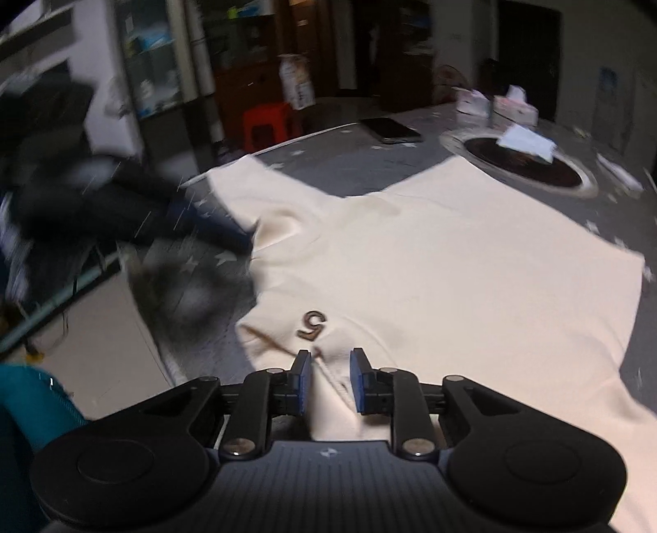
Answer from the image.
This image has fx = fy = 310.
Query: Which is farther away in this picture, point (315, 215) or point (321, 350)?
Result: point (315, 215)
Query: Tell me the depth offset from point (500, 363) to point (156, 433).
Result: -109 millimeters
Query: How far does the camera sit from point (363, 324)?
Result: 190 millimeters
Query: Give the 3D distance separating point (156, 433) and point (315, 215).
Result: 252 millimeters
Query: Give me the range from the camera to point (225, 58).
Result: 1769 millimeters
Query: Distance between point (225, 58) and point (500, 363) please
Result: 2557 millimeters
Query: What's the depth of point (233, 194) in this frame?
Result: 354 millimeters
